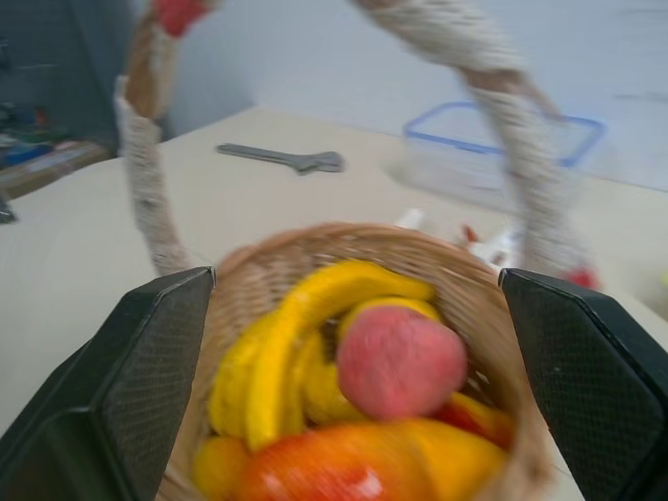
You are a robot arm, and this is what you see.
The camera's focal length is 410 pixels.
**Question:** Tell me which of the surface at (434, 254) and the surface at (146, 216) sits nearer to the lens.
**Answer:** the surface at (146, 216)

**Question:** Tell me which of the peach at (400, 361) and the surface at (61, 154) sits nearer to the lens.
**Answer:** the peach at (400, 361)

**Question:** Tell me which of the surface at (337, 476) and the surface at (561, 296) sits nearer to the lens.
**Answer:** the surface at (561, 296)

**Question:** Find the distance between the surface at (333, 470) and the camera.
**Answer:** ~6.2 inches

